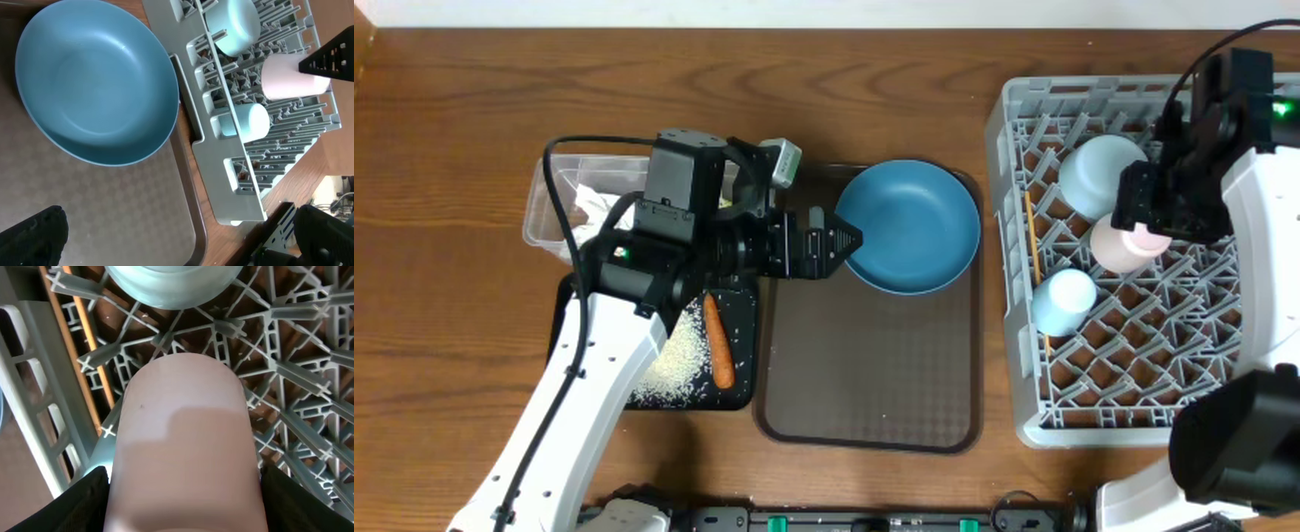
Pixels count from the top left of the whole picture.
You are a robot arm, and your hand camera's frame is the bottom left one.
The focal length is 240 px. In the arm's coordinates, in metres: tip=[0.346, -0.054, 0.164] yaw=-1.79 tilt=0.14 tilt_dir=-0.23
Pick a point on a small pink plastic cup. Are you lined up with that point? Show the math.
Small pink plastic cup: pixel (180, 422)
Spot straight below the gripper: (178, 386)
Offset right in the picture ≈ 0.001 m
Offset up in the picture ≈ 0.029 m (measured in the arm's xy plane; from this camera angle, the point appears below the landing spot)
Picture right, in the arm's axes = (cos(yaw), sin(yaw)) = (cos(-1.79), sin(-1.79)) = (-0.217, -0.976)
Picture up, in the arm's axes = (-sin(yaw), cos(yaw)) = (0.976, -0.217)
Move = offset right · picture right + offset up · picture up = 0.001 · (-0.217, -0.976) + 0.029 · (0.976, -0.217) = (0.028, -0.007) m
New position = tip + move = (0.346, -0.054) + (0.028, -0.007) = (0.374, -0.061) m
Length of the move = √(0.028² + (-0.007)²) = 0.029 m
Lined up (within 0.02 m)? 0.029 ≥ 0.02, so no
